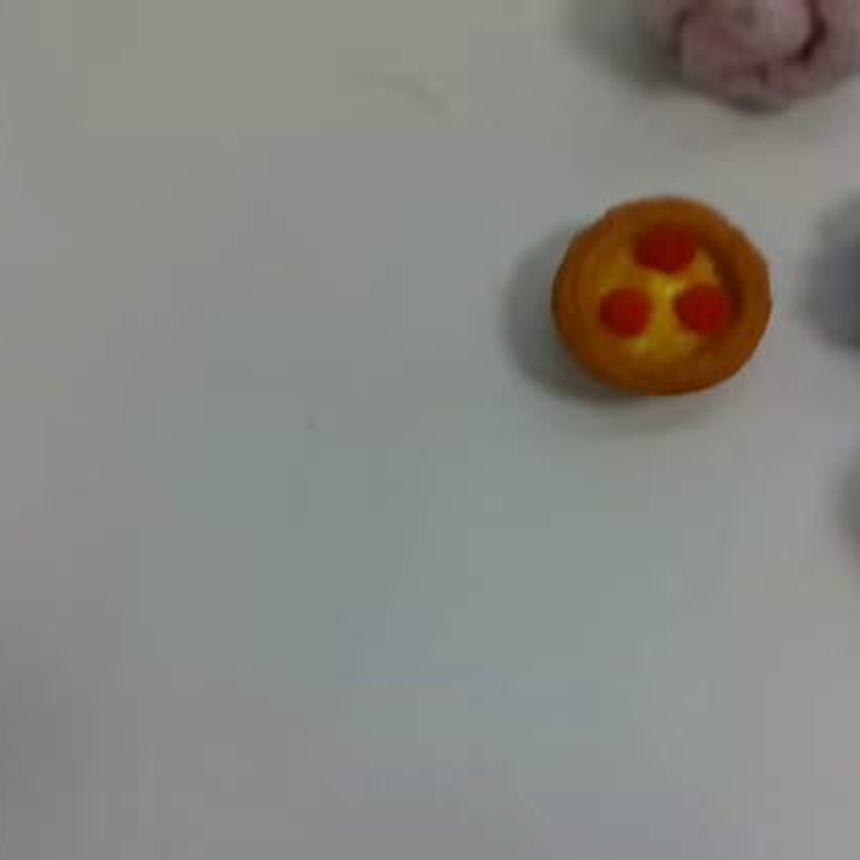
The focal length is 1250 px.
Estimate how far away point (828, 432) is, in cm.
43.4
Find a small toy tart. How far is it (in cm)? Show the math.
Position in the image: (663, 289)
Edges: (553, 296), (770, 296)
Size in pixels = 770 - 553 = 217 px
Physical size ~ 7.1 cm
Depth = focal length * physical size / size in pixels = 1250 * 7.1 / 217 = 40.9 cm
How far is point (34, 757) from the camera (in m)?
0.407
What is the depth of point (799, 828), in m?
0.395
